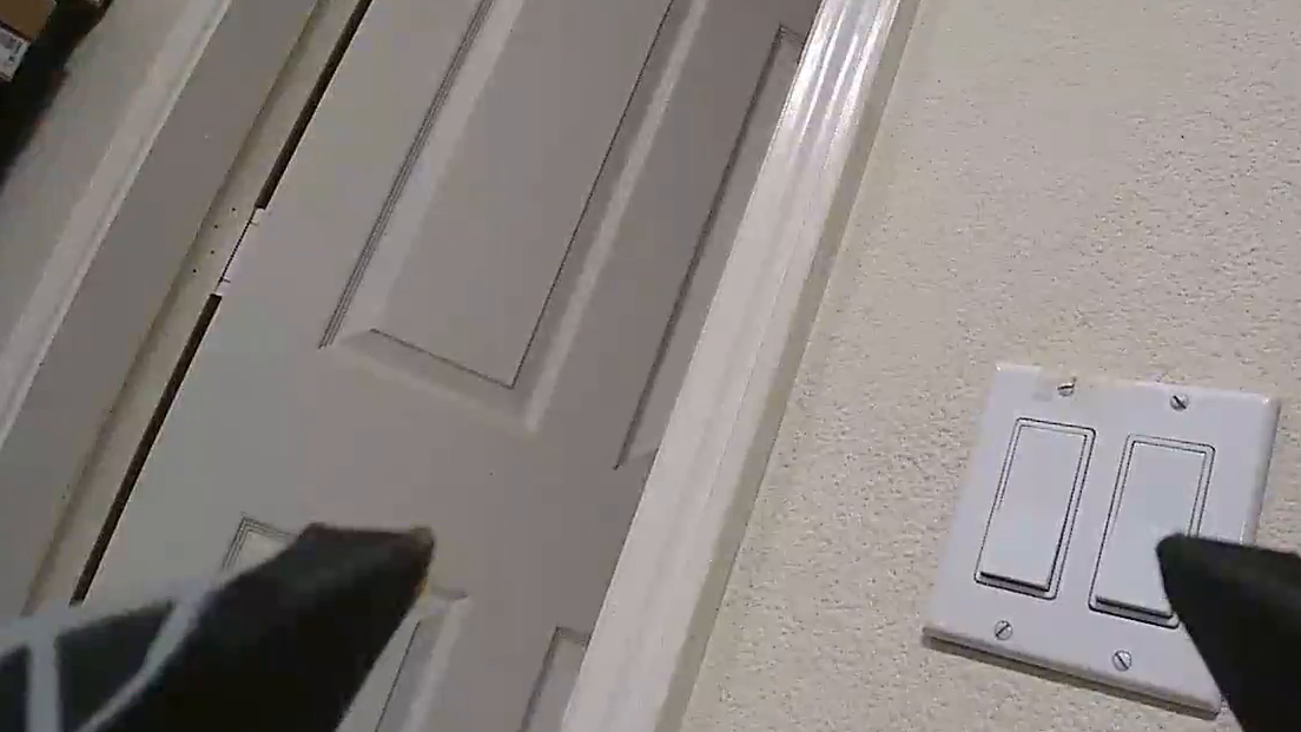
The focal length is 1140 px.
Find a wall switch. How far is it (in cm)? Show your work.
Position in the image: (1083, 473)
Opposite edges: (1070, 673), (1129, 381)
Size in pixels = √((1129 − 1070)² + (673 − 381)²) = 298 px
Real size ≈ 11.0 cm
Distance = focal length × real size ÷ size in pixels = 1140 × 11.0 ÷ 298 = 42.1 cm
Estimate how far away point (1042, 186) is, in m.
0.51
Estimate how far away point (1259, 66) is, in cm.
47.4
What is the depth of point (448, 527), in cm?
119.4
